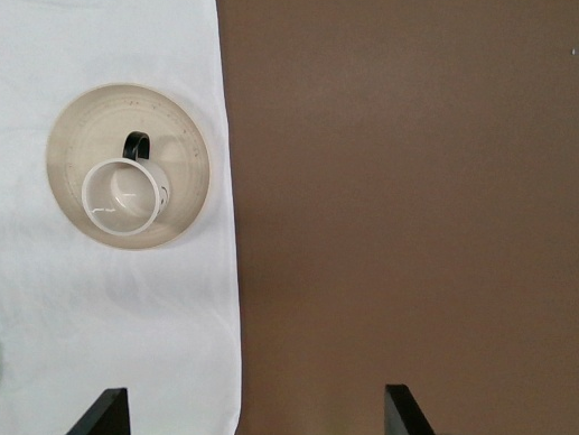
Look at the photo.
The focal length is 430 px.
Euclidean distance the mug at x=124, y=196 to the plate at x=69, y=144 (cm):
10
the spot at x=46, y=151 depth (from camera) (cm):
59
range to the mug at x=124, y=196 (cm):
62
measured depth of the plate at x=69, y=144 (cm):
60
